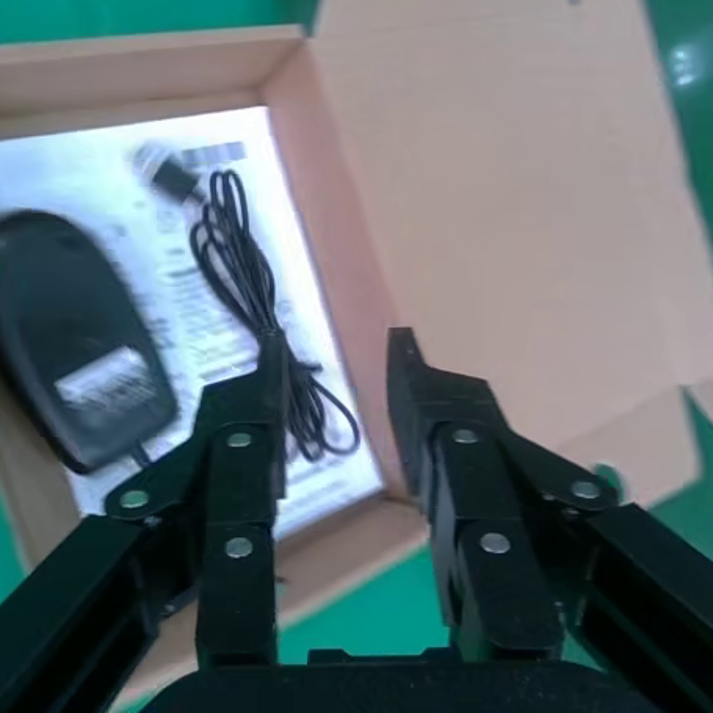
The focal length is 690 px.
Could a parallel gripper set to 1.4 inches close around the mouse at x=68, y=339? Nope
what depth is the mouse at x=68, y=339 at
[inches] 10.6 inches
how long the mouse at x=68, y=339 is (inches)? 4.3 inches
